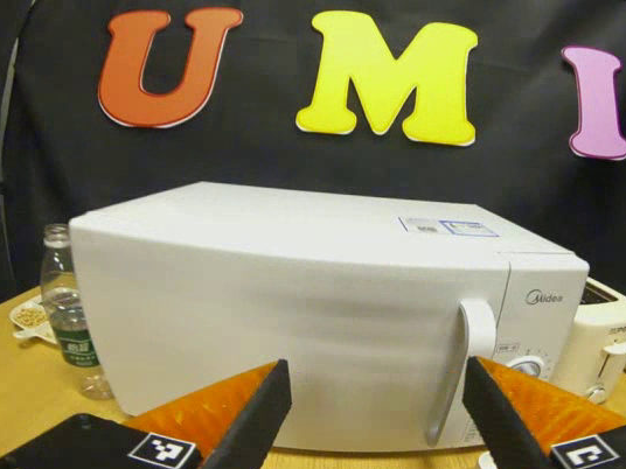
(1) Distance of the spot at pixel [327, 203] from the lens? Report lengths in inches. Just the number.
Solution: 17.1
(2) Which is farther away in this picture, the spot at pixel [422, 286] or the white toaster @ [600, 336]?
Solution: white toaster @ [600, 336]
(3) How far is the white microwave @ [297, 313] from where the picture was taken? Report lengths in inches. Just the number.
Solution: 9.9
(4) the camera and the spot at pixel [279, 2] more than 20 in apart?
Solution: yes
(5) i need the depth for the spot at pixel [409, 366]
Report lengths in inches. Just the number.
Solution: 10.2
(6) What's the range from the camera to the spot at pixel [444, 138]? Report lengths in inches. Just the number.
Solution: 26.2
